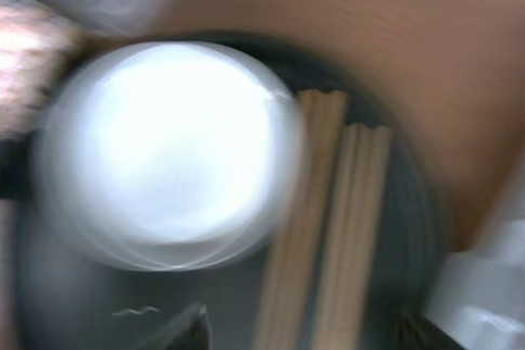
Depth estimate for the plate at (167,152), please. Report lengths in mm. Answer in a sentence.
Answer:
The plate at (167,152) has a depth from the camera of 307 mm.
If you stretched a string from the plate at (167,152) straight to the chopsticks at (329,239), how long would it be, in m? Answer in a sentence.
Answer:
The vector from the plate at (167,152) to the chopsticks at (329,239) has a length of 0.160 m.
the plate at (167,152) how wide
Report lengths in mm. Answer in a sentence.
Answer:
The breadth of the plate at (167,152) is about 225 mm.
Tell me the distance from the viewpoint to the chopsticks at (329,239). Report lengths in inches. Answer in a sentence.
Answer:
The chopsticks at (329,239) lies at roughly 12.0 in from the camera.
